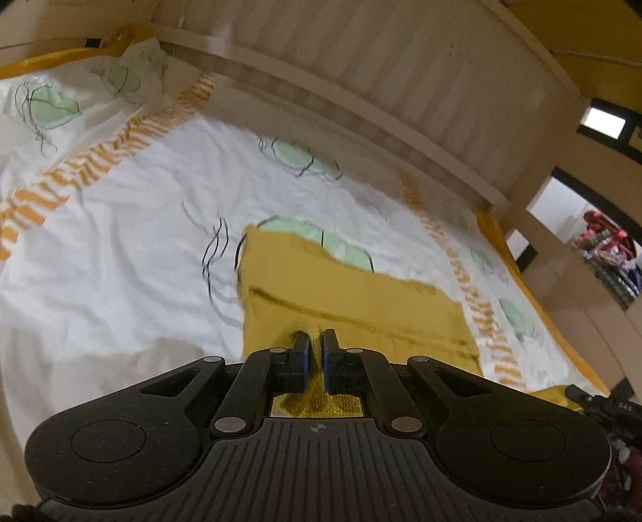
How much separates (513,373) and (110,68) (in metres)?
1.131

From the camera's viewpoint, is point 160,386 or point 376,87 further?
point 376,87

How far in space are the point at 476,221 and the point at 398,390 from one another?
124.3 cm

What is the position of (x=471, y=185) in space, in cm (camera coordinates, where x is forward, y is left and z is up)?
(116.3, -68.5, 36.6)

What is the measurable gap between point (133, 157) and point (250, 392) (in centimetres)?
50.4

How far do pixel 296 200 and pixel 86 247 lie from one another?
0.412m

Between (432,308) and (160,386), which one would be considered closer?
(160,386)

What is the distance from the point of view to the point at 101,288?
22.6 centimetres

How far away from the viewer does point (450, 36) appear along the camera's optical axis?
2.732 ft

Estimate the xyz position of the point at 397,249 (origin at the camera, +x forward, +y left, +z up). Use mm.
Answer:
(600, -164, 38)

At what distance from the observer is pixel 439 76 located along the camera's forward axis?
0.940m

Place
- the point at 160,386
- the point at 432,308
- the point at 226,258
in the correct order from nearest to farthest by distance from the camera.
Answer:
the point at 160,386
the point at 226,258
the point at 432,308

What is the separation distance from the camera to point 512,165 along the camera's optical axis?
1.140 metres

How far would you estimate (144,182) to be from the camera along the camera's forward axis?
0.384 metres

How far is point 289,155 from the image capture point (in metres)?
0.760

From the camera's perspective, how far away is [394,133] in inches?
41.40

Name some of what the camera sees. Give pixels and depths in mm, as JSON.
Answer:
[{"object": "pale slatted bed rail", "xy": [381, 72], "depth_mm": 949}, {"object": "small garment", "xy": [361, 304], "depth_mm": 407}]

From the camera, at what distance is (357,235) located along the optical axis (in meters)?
0.580
